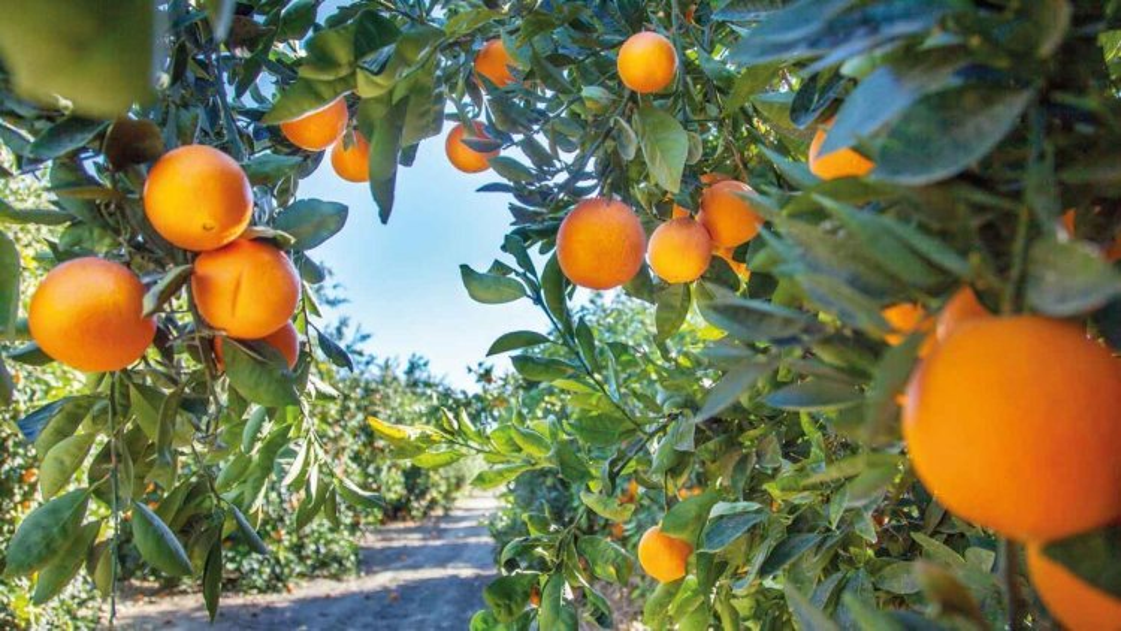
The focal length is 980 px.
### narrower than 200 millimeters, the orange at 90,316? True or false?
True.

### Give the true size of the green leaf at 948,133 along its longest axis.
71 millimeters.

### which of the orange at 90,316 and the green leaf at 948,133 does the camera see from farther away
The orange.

